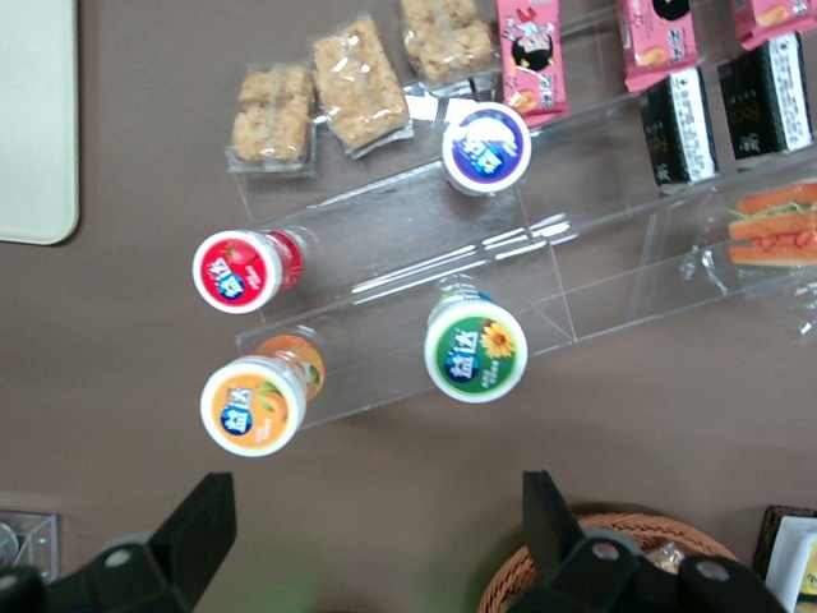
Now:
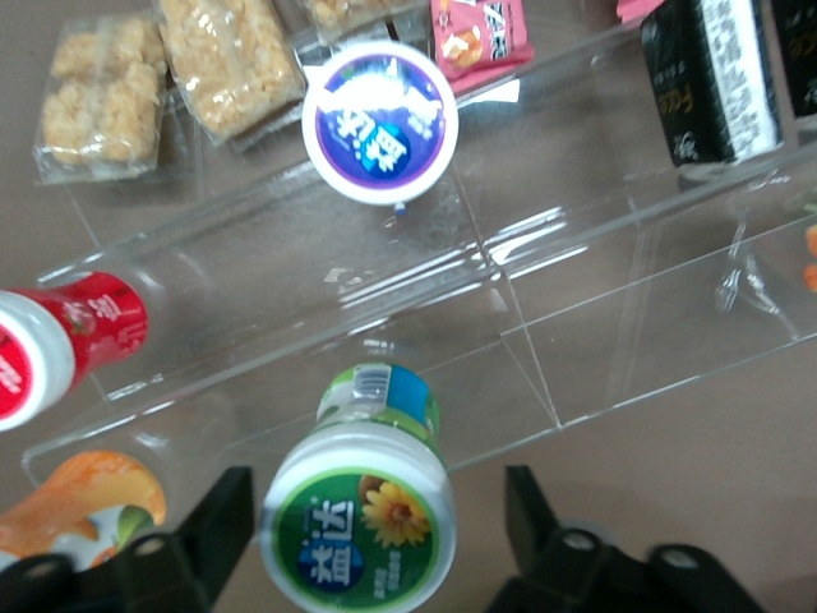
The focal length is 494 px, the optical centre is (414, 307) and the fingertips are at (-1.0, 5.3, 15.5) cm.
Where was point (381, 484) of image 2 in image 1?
[492, 323]
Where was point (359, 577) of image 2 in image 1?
[475, 374]
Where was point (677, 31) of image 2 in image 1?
[658, 103]
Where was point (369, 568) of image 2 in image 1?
[481, 370]
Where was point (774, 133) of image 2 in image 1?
[713, 167]
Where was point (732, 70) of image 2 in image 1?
[689, 129]
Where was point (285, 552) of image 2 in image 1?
[438, 358]
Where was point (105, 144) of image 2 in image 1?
[277, 148]
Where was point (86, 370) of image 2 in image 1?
[282, 286]
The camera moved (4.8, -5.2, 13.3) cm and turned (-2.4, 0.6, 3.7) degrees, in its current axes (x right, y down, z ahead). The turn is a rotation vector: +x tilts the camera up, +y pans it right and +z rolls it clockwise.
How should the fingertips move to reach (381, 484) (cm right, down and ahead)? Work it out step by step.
Match in image 1: (492, 323)
Lens distortion: small
Corrected for the turn = (492, 323) rotated by (2.4, -0.6, -3.7) degrees = (487, 297)
Parallax in y = 297 - 484 = -187 px
Pixels from centre = 297 - 307 = -10 px
Depth = (focal length * move down - pixels from centre * move ahead) / parallax = (494 * (-5.2) - (-10) * 13.3) / (-187) = (-2568.8 - (-133)) / (-187) = -2435.8 / (-187) = 13.0 cm
Right of the camera = (x - centre x) * depth / focal length = (381 - 414) * 13.0 / 494 = -0.9 cm
Down from the camera = (y - centre y) * depth / focal length = (484 - 307) * 13.0 / 494 = 4.7 cm
From the fingertips = (right, down, depth) - fingertips = (-0.9, 4.7, 13.0) - (-1.0, 5.3, 15.5) = (0.1, -0.6, -2.5) cm
Between the fingers? yes
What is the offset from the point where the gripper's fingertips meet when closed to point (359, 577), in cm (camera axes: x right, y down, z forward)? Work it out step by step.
Match in image 1: (475, 374)
Lens distortion: small
Corrected for the turn = (475, 374) rotated by (2.4, -0.6, -3.7) degrees = (473, 349)
Parallax in y = 349 - 577 = -228 px
Pixels from centre = 349 - 307 = 42 px
Depth = (focal length * move down - pixels from centre * move ahead) / parallax = (494 * (-5.2) - 42 * 13.3) / (-228) = (-2568.8 - 558.6) / (-228) = -3127.4 / (-228) = 13.7 cm
Right of the camera = (x - centre x) * depth / focal length = (359 - 414) * 13.7 / 494 = -1.5 cm
Down from the camera = (y - centre y) * depth / focal length = (577 - 307) * 13.7 / 494 = 7.5 cm
From the fingertips = (right, down, depth) - fingertips = (-1.5, 7.5, 13.7) - (-1.0, 5.3, 15.5) = (-0.5, 2.2, -1.8) cm
Between the fingers? no
